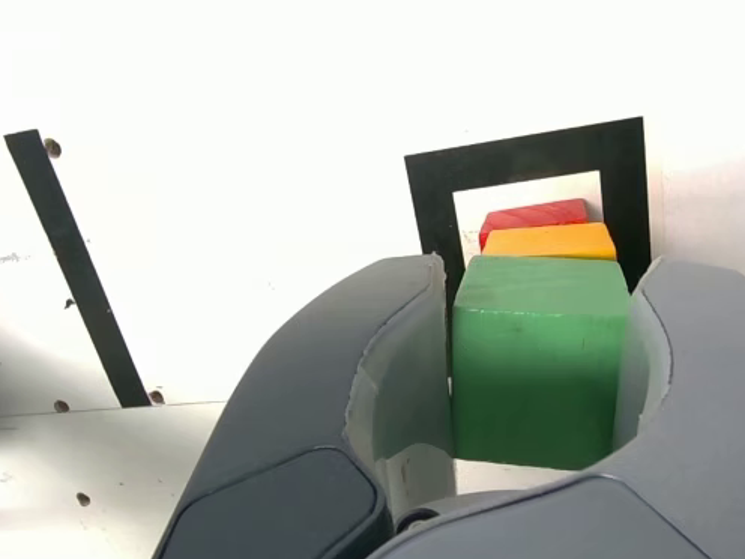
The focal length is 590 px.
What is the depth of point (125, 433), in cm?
33.5
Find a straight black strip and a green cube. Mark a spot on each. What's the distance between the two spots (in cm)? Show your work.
Straight black strip: at (77, 260), depth ≈ 29.6 cm
Green cube: at (541, 356), depth ≈ 11.6 cm
Gap in the image plane ≈ 20.8 cm
Depth gap = 29.6 - 11.6 = 18.0 cm
Straight-line distance = sqrt(gap in the image plane^2 + depth gap^2) = sqrt(20.8^2 + 18.0^2) = 27.5 cm
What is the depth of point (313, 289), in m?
0.280
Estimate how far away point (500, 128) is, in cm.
23.9
